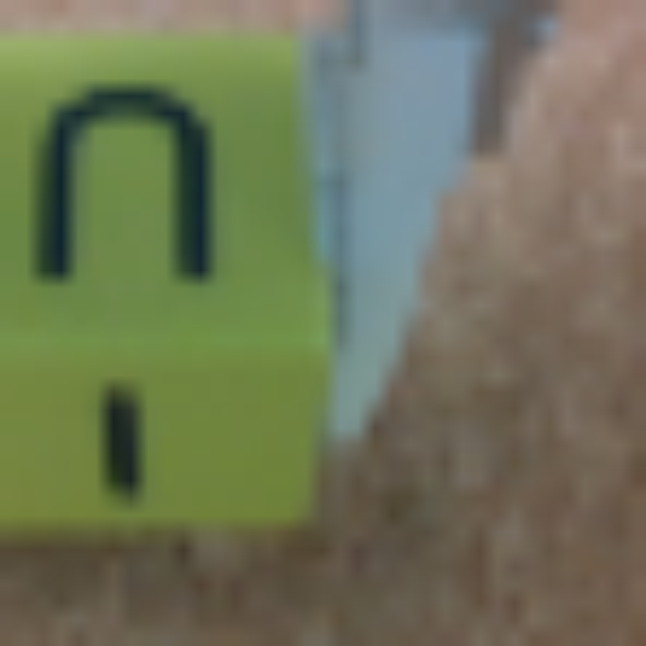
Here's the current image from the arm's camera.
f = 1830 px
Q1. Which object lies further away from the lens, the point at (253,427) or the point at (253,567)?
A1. The point at (253,567) sits farther back.

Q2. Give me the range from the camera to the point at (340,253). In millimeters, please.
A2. About 165 mm.

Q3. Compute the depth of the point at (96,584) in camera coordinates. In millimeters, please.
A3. Somewhere near 198 mm.

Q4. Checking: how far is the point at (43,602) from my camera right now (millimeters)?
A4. Around 196 mm.

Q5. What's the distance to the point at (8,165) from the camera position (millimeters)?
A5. The depth is 168 mm.

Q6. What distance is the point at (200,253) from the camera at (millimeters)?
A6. 164 mm.

